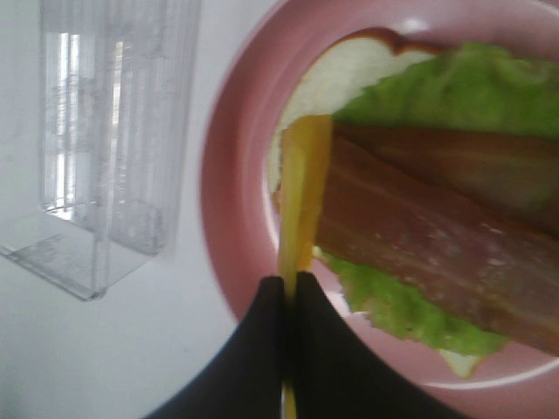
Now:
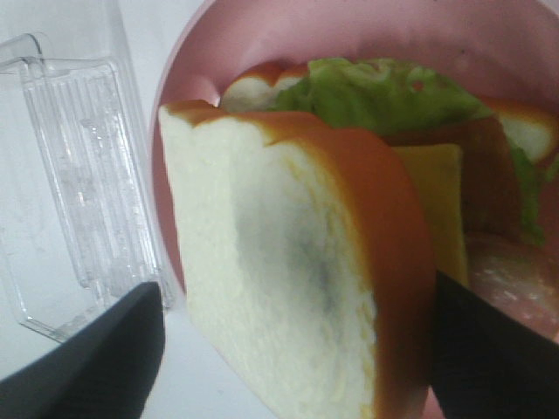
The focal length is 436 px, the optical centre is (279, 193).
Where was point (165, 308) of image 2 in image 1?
[152, 253]
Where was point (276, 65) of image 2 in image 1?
[394, 34]
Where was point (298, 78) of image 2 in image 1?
[431, 55]
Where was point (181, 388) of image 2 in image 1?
[141, 337]
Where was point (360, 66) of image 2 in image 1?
[518, 63]
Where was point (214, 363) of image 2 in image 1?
[194, 318]
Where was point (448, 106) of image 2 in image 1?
out of view
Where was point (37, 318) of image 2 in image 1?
out of view
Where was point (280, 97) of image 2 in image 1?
[404, 69]
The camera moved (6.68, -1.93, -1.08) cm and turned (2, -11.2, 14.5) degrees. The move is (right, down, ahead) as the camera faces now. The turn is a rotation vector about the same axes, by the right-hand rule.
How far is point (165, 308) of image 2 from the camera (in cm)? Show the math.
Match in image 1: (152, 253)
Lens distortion: small
With the camera's turn undone = (152, 253) rotated by (-2, 11.2, -14.5) degrees = (259, 285)
Parallax in x = 259 − 165 = 94 px
Pixels from centre = 259 − 279 = -20 px
Depth = (focal length × move right − pixels from centre × move ahead) ÷ parallax = (436 × 6.68 − (-20) × (-1.08)) ÷ 94 = (2912.48 − 21.6) ÷ 94 = 2890.88 ÷ 94 = 30.8 cm
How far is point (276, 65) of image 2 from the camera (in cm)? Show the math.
Match in image 1: (394, 34)
Lens distortion: small
With the camera's turn undone = (394, 34) rotated by (-2, 11.2, -14.5) degrees = (443, 5)
Parallax in x = 443 − 276 = 167 px
Pixels from centre = 443 − 279 = 164 px
Depth = (focal length × move right − pixels from centre × move ahead) ÷ parallax = (436 × 6.68 − 164 × (-1.08)) ÷ 167 = (2912.48 − (-177.12)) ÷ 167 = 3089.6 ÷ 167 = 18.5 cm
